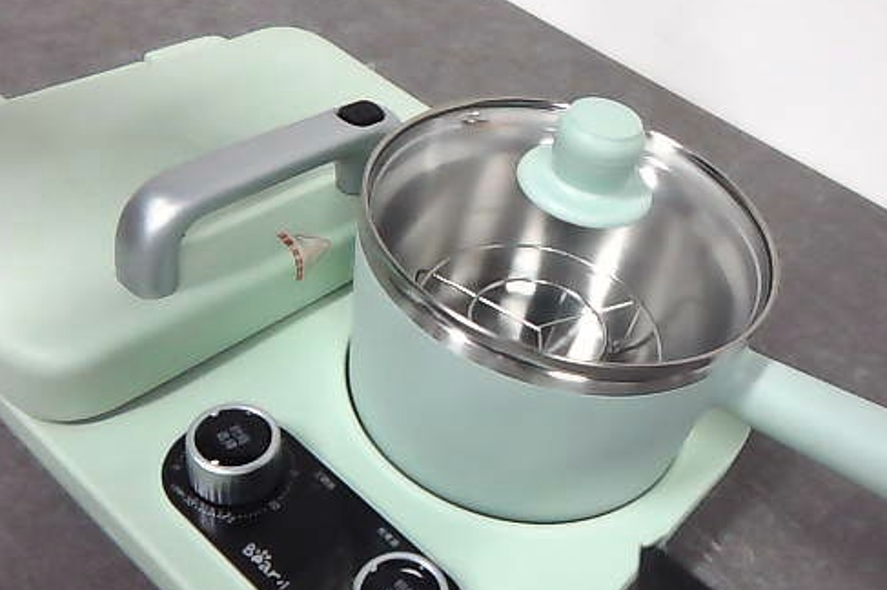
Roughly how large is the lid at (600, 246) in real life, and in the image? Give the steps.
True size: about 14.8 cm
Edges: (363, 246), (771, 246)
Size in pixels = 771 - 363 = 408 px
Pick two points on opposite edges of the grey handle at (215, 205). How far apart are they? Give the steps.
True size: about 13.1 cm
Edges: (114, 261), (388, 112)
Size in pixels = sqrt((388 - 114)^2 + (261 - 112)^2) = 312 px
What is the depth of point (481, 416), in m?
0.281
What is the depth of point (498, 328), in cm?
35.8
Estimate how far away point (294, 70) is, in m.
0.443
